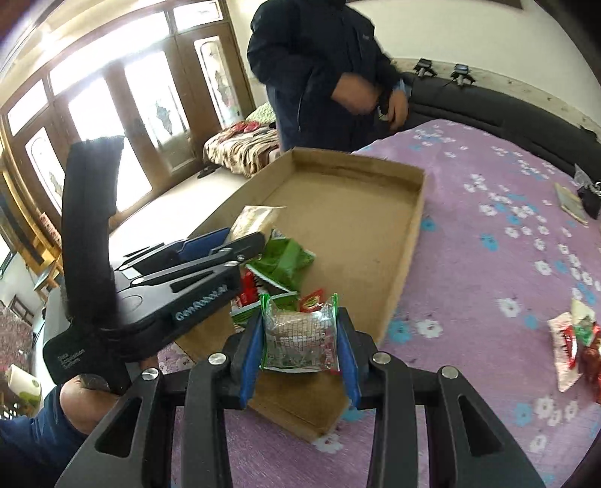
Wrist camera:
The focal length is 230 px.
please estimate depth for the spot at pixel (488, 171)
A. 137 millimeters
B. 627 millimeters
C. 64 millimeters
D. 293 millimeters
D. 293 millimeters
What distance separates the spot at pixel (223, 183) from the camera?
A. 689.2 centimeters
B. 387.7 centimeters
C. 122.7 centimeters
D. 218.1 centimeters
D. 218.1 centimeters
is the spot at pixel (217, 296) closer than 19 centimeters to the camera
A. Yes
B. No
A. Yes
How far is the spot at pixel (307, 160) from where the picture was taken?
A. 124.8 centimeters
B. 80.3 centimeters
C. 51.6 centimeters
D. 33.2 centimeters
D. 33.2 centimeters
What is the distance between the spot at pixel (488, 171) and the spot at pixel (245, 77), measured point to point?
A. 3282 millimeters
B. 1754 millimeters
A. 3282 millimeters
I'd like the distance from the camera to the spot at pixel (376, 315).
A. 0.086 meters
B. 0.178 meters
B. 0.178 meters
